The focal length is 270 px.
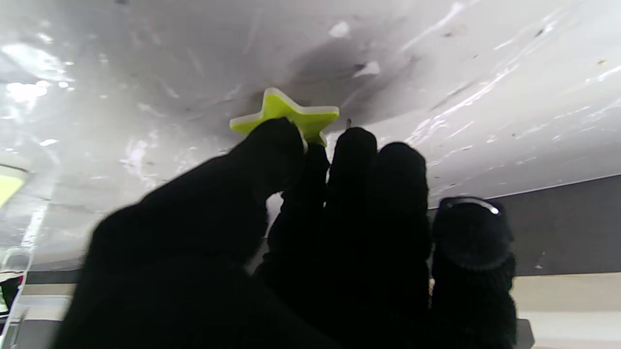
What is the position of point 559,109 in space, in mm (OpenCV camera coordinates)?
(125, -31, 133)

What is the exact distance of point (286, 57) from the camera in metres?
0.090

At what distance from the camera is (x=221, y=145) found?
0.467 feet

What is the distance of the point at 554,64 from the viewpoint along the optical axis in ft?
0.333

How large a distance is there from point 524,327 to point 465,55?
1.022 ft

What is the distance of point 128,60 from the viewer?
8.7cm

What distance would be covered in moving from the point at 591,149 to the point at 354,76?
206mm

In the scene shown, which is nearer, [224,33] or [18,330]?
[224,33]

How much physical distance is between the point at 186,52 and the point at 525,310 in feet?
1.203

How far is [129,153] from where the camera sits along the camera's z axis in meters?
0.146

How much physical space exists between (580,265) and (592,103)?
217mm

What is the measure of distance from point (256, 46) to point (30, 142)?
131mm

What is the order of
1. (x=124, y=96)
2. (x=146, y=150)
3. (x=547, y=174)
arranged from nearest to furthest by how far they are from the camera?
1. (x=124, y=96)
2. (x=146, y=150)
3. (x=547, y=174)

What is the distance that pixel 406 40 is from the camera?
87 millimetres

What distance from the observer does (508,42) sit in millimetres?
90

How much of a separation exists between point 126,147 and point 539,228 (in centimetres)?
37.3

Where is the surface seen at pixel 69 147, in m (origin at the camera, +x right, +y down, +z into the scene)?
(-0.126, -0.012, 0.135)

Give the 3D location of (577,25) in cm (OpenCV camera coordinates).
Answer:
(8.7, -4.8, 8.5)

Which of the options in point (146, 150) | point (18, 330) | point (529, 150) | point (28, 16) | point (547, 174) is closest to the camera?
point (28, 16)

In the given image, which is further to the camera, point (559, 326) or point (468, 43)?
point (559, 326)

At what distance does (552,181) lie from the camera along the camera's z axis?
25.8cm

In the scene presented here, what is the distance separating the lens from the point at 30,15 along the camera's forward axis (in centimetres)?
7.0

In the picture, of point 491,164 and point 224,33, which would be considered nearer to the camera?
point 224,33
